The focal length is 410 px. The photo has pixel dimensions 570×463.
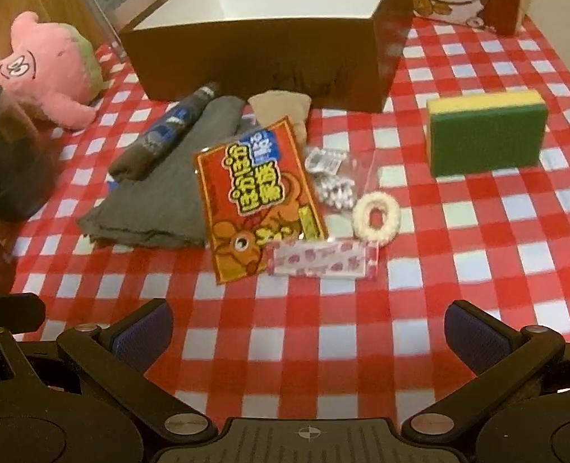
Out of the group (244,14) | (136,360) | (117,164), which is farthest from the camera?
(244,14)

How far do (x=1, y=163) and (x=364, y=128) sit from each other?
43.7 centimetres

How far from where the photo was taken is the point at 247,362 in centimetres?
31.1

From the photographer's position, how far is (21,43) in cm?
51.4

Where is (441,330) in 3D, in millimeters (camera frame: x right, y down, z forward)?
(114, 75, 288)

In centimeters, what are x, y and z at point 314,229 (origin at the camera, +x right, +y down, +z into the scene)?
(2.5, -0.1, 35.5)

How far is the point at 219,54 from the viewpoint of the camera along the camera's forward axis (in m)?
0.460

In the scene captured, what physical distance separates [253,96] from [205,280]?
249mm

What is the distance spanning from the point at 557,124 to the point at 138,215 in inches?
17.71

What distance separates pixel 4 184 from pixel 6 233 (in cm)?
7.8

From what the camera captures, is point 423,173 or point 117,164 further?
point 117,164

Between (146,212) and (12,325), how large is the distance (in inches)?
9.41

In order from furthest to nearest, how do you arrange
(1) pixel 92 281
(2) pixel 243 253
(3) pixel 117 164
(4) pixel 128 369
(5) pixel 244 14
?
(5) pixel 244 14 > (3) pixel 117 164 > (1) pixel 92 281 > (2) pixel 243 253 > (4) pixel 128 369

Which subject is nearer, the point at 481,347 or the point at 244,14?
the point at 481,347

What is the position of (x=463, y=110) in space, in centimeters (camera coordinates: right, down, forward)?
(15.2, -10.2, 32.5)

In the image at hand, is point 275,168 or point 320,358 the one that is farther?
point 275,168

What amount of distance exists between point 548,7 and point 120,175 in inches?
35.23

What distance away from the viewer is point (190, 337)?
335 millimetres

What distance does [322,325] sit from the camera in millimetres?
316

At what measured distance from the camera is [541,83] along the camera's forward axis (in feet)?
1.373

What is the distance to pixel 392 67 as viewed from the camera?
0.466 meters

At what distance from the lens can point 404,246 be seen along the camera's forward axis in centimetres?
34.2

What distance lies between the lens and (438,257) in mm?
327
